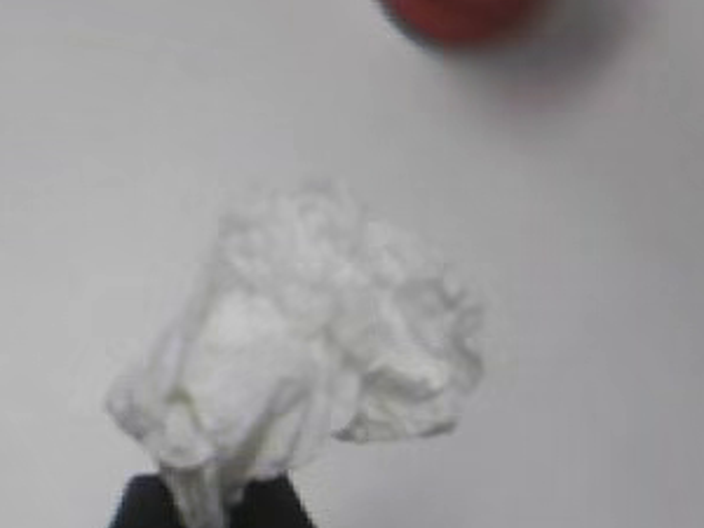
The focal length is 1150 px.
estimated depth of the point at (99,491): 286 mm.
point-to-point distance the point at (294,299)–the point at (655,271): 205 mm.
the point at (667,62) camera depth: 317 mm.
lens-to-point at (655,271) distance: 308 mm.
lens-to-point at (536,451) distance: 298 mm.
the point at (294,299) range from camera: 121 mm.
